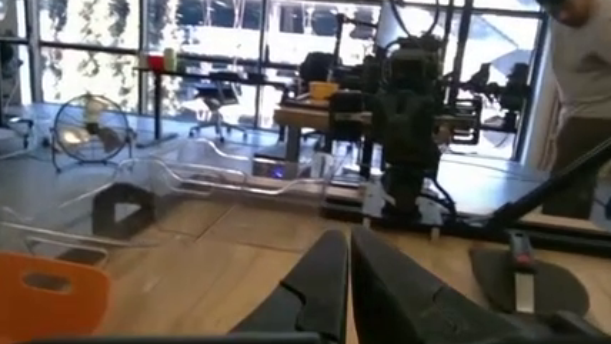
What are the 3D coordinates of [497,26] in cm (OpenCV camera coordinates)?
(180.5, -136.8, 430.5)

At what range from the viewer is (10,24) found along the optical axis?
398.8 centimetres

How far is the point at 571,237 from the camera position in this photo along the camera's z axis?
71.7 cm

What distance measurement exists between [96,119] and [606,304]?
4.016m

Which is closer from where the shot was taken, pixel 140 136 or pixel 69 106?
pixel 69 106

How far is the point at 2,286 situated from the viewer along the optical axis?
0.370 m

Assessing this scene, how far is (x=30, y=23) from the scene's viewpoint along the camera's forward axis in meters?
4.825

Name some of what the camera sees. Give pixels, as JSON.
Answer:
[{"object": "person", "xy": [598, 64]}]

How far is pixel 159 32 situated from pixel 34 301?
189.96 inches

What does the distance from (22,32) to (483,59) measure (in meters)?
4.249

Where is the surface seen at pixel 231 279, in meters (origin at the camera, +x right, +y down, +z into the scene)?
(-0.085, 0.124, 0.537)

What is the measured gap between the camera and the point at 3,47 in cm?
404.9

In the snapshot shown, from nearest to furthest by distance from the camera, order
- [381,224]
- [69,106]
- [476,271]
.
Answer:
[476,271] → [381,224] → [69,106]

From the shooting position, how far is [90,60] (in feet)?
15.843

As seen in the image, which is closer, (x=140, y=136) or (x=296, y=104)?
(x=296, y=104)

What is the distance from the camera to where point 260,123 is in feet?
15.085

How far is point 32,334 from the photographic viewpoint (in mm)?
372

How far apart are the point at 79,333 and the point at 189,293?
0.146 m
